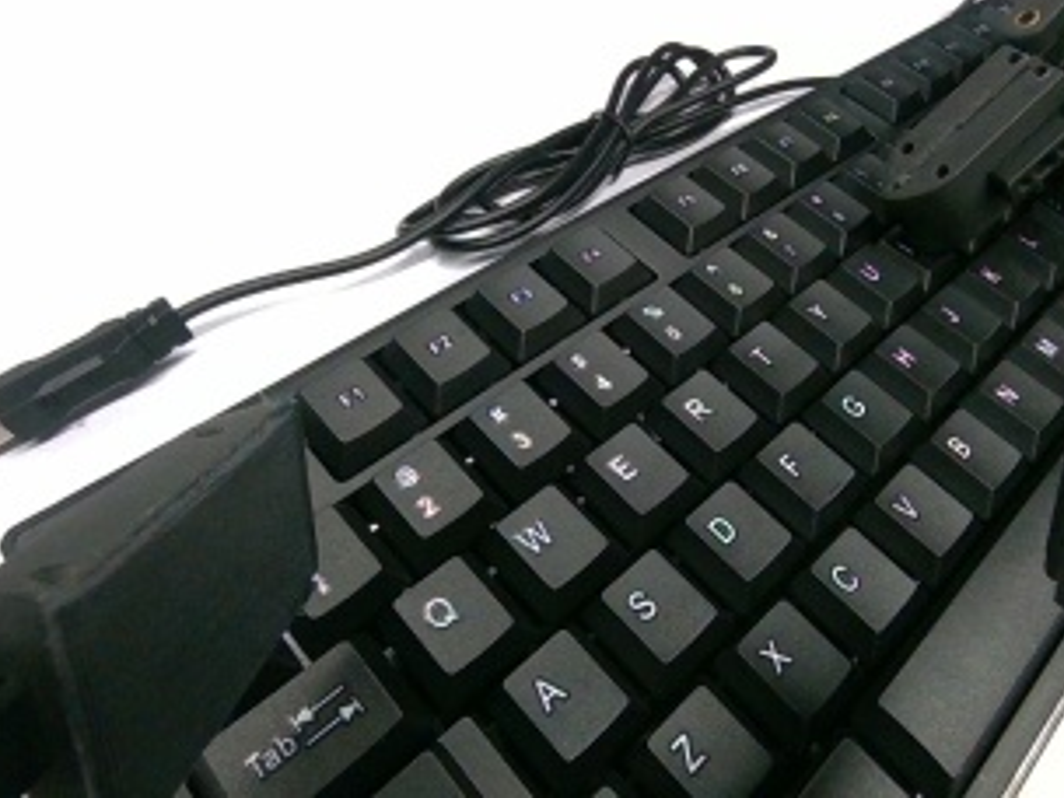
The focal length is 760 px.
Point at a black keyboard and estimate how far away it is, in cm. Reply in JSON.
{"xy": [687, 449], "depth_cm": 13.6}
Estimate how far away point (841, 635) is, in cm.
11.8
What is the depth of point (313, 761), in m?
0.097
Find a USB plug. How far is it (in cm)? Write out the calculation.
Location: (57, 386)
Edges: (41, 358), (70, 418)
Size in pixels = √((70 - 41)² + (418 - 358)²) = 67 px
Real size ≈ 1.2 cm
Distance from the camera = focal length · real size / size in pixels = 760 · 1.2 / 67 = 13.6 cm
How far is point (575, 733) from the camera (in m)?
0.103
